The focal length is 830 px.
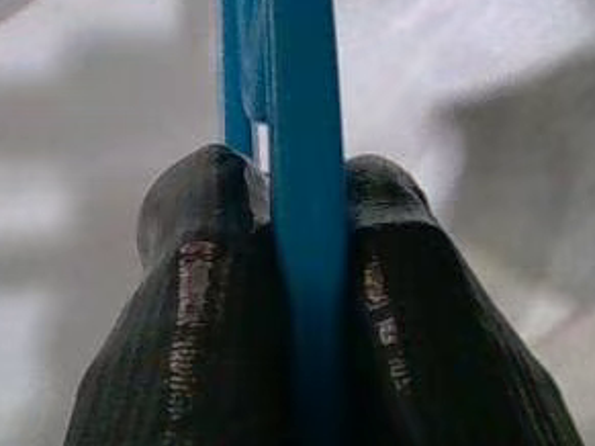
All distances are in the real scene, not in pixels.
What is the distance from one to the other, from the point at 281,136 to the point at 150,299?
0.02m

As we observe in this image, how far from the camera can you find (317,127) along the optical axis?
0.257 ft

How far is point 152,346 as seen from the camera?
0.07m

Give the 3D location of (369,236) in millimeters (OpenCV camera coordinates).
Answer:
(6, 1, 74)

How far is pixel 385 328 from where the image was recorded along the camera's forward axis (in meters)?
0.07

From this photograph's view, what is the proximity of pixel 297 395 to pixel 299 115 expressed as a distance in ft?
0.09

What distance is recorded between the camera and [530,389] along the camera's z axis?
0.07 metres

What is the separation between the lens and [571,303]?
81.6 cm

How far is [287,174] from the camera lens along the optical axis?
2.99 inches

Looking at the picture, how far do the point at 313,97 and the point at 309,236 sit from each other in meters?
0.01

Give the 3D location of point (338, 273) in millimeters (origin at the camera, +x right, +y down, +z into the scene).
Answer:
(3, 4, 73)

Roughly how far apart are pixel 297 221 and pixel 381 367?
0.01m

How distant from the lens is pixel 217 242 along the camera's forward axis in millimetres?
72

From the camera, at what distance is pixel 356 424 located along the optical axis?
68 millimetres

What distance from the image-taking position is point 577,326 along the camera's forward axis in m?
0.81

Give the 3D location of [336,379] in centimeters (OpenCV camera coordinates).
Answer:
(0.3, 1.3, 7.0)
